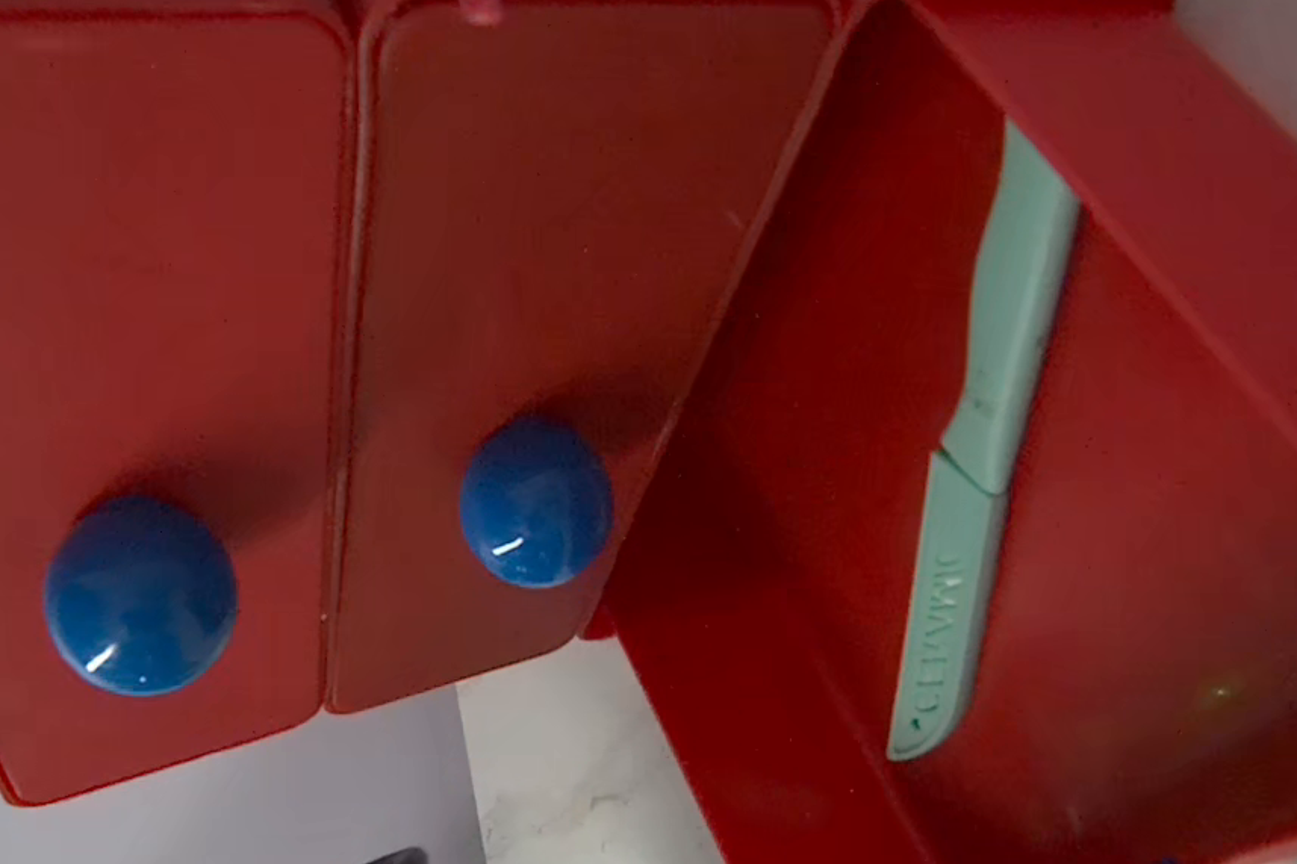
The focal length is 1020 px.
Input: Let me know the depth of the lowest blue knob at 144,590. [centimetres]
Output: 16.5 centimetres
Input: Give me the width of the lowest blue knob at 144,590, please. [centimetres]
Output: 3.0 centimetres
